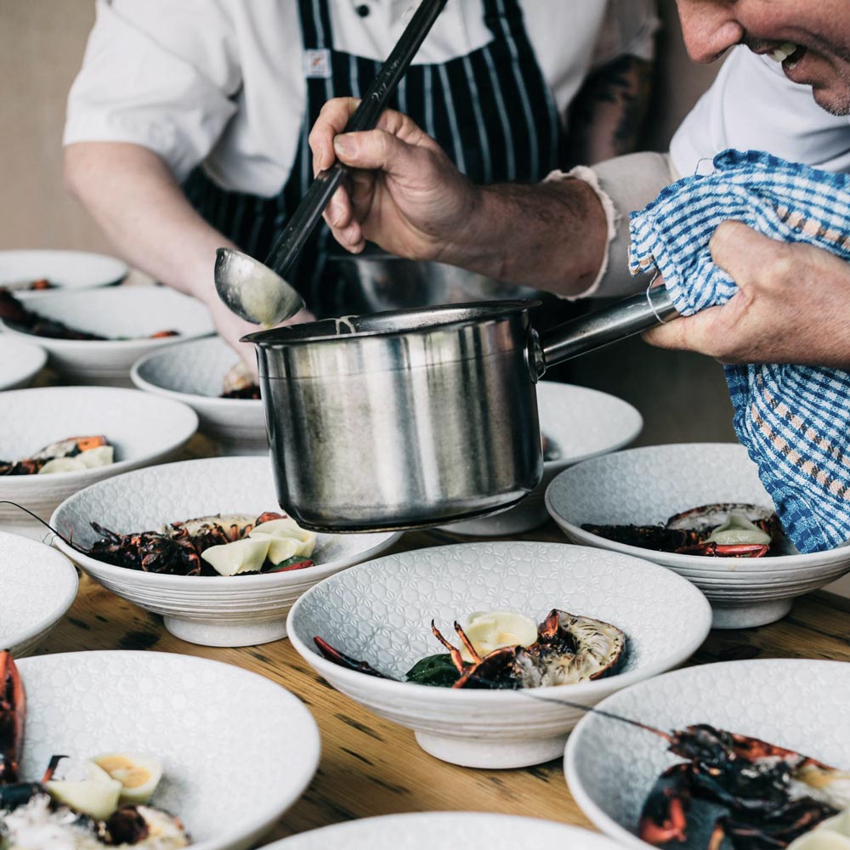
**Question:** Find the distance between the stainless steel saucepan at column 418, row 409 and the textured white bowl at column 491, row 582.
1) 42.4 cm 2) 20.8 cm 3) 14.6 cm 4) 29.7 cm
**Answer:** 2

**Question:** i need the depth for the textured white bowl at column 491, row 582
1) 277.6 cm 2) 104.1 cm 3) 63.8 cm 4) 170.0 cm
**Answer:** 2

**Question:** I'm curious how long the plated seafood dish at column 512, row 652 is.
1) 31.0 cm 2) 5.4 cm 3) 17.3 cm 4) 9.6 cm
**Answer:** 3

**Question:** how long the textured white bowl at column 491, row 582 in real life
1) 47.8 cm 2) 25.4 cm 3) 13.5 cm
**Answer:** 2

